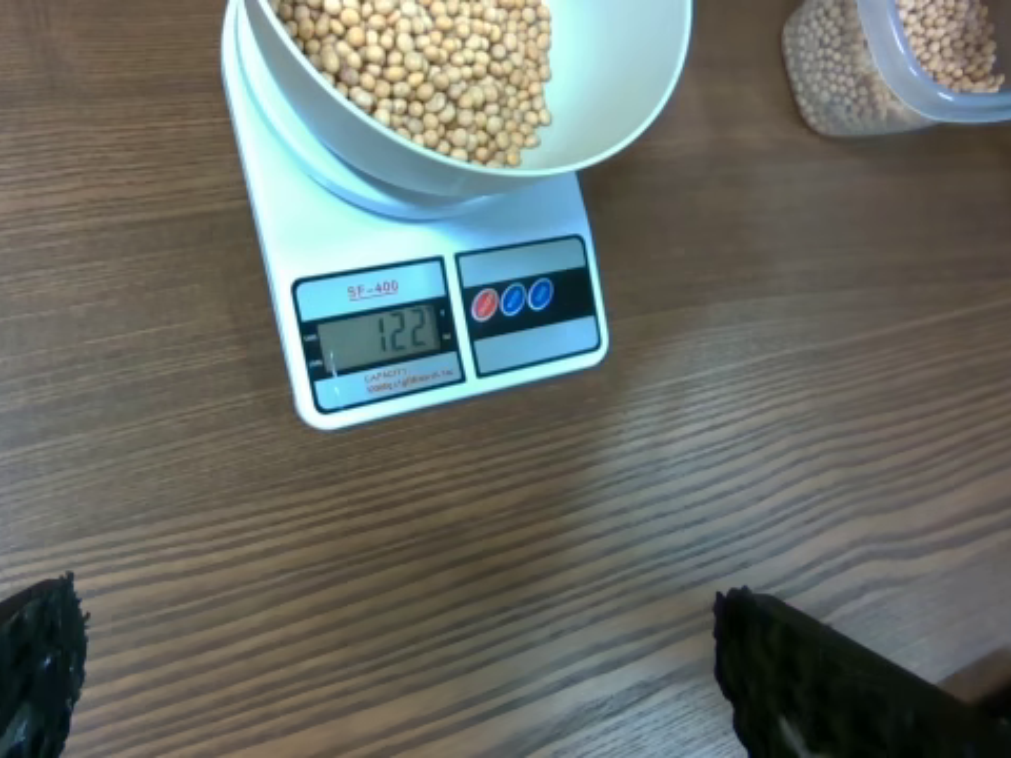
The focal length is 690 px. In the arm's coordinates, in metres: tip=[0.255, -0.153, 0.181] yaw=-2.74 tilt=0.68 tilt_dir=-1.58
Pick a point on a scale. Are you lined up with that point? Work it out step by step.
Scale: pixel (437, 291)
Where the gripper would land if it went straight down: (268, 531)
Error right in the image ≈ 0.065 m
Error up in the image ≈ 0.102 m
Image right, in the arm's axes = (cos(yaw), sin(yaw)) = (cos(-2.74), sin(-2.74)) = (-0.920, -0.391)
Image up, in the arm's axes = (-sin(yaw), cos(yaw)) = (0.391, -0.920)
Move = error right × image right + error up × image up = 0.065 × (-0.920, -0.391) + 0.102 × (0.391, -0.920) = (-0.020, -0.119) m
New position = tip + move = (0.255, -0.153) + (-0.020, -0.119) = (0.235, -0.272) m
Distance to move = √((-0.020)² + (-0.119)²) = 0.121 m
Lined up (within 0.02 m)? 0.121 ≥ 0.02, so no
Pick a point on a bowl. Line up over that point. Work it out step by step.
Bowl: pixel (618, 38)
Where the gripper would land if it went straight down: (268, 531)
Error right in the image ≈ 0.123 m
Error up in the image ≈ 0.200 m
Image right, in the arm's axes = (cos(yaw), sin(yaw)) = (cos(-2.74), sin(-2.74)) = (-0.920, -0.391)
Image up, in the arm's axes = (-sin(yaw), cos(yaw)) = (0.391, -0.920)
Move = error right × image right + error up × image up = 0.123 × (-0.920, -0.391) + 0.200 × (0.391, -0.920) = (-0.035, -0.232) m
New position = tip + move = (0.255, -0.153) + (-0.035, -0.232) = (0.220, -0.385) m
Distance to move = √((-0.035)² + (-0.232)²) = 0.235 m
Lined up before the move (within 0.02 m)? 0.235 ≥ 0.02, so no
